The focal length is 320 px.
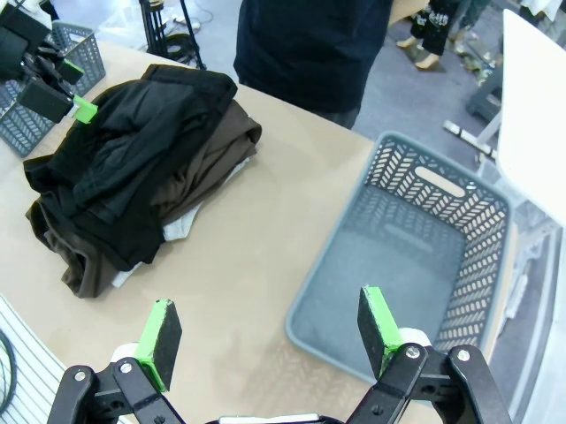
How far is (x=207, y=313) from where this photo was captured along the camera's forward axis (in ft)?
1.383

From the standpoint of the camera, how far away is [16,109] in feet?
1.424

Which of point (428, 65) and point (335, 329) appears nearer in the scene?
point (335, 329)

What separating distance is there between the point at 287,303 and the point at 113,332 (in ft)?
0.841

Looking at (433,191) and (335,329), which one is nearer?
(335,329)

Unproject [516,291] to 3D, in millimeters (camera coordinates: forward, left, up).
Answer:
(1313, -1198, -368)

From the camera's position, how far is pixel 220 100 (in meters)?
0.430

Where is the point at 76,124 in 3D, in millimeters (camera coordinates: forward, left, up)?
(358, 277, 128)

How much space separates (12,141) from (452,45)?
301.2 cm

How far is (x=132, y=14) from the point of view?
1.951 metres

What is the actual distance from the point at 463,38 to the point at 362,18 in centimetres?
261.2

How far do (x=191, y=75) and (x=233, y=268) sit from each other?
0.970 feet

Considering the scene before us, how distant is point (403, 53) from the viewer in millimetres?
2077

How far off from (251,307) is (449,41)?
2883 millimetres

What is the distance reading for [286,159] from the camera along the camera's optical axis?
530mm

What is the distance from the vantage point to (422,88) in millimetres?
1910

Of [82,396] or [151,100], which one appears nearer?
[82,396]

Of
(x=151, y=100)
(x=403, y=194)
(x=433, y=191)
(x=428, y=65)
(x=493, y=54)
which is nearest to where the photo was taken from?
(x=151, y=100)

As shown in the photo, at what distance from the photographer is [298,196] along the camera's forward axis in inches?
19.81

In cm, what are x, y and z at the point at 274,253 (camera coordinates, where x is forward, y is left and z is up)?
(46.3, 1.1, -4.7)

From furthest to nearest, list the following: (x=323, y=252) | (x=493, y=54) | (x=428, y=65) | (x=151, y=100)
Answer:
(x=493, y=54)
(x=428, y=65)
(x=151, y=100)
(x=323, y=252)

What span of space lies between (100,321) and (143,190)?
211 mm

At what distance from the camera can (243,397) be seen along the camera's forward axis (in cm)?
37.7
